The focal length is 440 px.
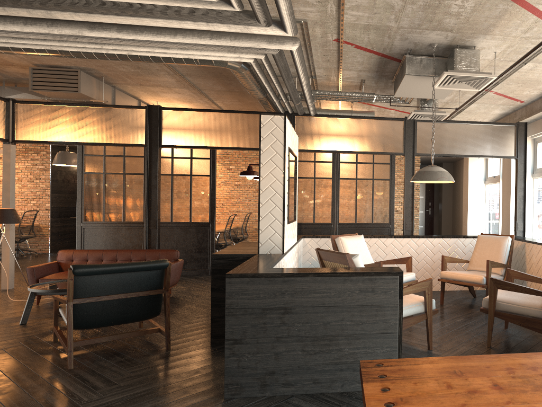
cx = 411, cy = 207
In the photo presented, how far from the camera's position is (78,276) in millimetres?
3471

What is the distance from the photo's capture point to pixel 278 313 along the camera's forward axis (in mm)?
2946

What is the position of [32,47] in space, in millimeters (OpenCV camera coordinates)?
(-3561, -1501, 4136)

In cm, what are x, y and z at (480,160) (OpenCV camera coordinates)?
(179, -122, 1126)

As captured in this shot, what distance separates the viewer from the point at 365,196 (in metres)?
8.27

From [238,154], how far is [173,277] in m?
6.12

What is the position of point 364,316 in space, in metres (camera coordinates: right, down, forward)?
(-0.32, 0.75, 3.04)

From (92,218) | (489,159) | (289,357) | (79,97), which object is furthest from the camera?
(489,159)

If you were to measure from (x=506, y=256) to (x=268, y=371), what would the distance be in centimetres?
365

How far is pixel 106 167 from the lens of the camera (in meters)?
7.54

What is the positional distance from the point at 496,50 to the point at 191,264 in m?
6.22

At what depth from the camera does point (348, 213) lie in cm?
822

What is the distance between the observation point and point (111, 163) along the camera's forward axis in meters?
7.56

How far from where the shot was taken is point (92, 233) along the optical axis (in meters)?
7.51

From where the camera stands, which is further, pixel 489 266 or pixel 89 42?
pixel 489 266

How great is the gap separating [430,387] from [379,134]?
630 cm

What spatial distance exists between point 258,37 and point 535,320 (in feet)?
11.6

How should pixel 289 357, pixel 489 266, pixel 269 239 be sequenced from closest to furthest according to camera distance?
1. pixel 289 357
2. pixel 269 239
3. pixel 489 266

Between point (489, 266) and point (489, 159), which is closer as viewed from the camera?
point (489, 266)

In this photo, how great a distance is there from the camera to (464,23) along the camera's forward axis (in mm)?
4376

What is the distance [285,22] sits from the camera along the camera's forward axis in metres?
3.43

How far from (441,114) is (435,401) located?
6108 mm

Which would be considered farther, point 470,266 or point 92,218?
point 92,218
